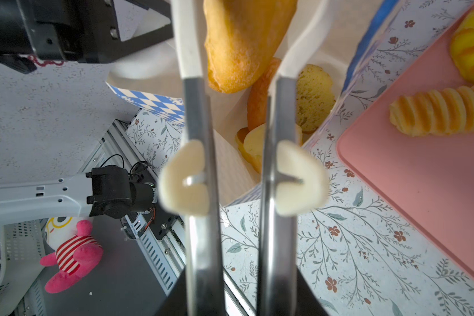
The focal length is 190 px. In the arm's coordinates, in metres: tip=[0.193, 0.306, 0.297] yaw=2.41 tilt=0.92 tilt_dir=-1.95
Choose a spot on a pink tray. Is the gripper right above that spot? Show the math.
Pink tray: pixel (428, 196)
Where the gripper would land: (306, 229)
Gap right in the image ≈ 0.179 m
Gap up in the image ≈ 0.042 m
Image right, in the arm's axes = (cos(yaw), sin(yaw)) = (cos(2.41), sin(2.41)) = (-0.744, 0.668)
Image up, in the arm's axes = (-sin(yaw), cos(yaw)) = (-0.668, -0.744)
Move = gap right * image right + gap up * image up = 0.179 * (-0.744, 0.668) + 0.042 * (-0.668, -0.744) = (-0.161, 0.088) m
New position = tip + move = (0.193, 0.306) + (-0.161, 0.088) = (0.032, 0.394) m
Distance to move = sqrt((-0.161)^2 + 0.088^2) = 0.183 m
Lined up (within 0.02 m)? 0.183 >= 0.02, so no
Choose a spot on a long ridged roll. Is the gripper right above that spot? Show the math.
Long ridged roll: pixel (452, 107)
Where the gripper would land: (306, 229)
Gap right in the image ≈ 0.220 m
Gap up in the image ≈ 0.150 m
Image right, in the arm's axes = (cos(yaw), sin(yaw)) = (cos(2.41), sin(2.41)) = (-0.744, 0.668)
Image up, in the arm's axes = (-sin(yaw), cos(yaw)) = (-0.668, -0.744)
Move = gap right * image right + gap up * image up = 0.220 * (-0.744, 0.668) + 0.150 * (-0.668, -0.744) = (-0.264, 0.035) m
New position = tip + move = (0.193, 0.306) + (-0.264, 0.035) = (-0.071, 0.341) m
Distance to move = sqrt((-0.264)^2 + 0.035^2) = 0.266 m
Lined up (within 0.02 m)? 0.266 >= 0.02, so no
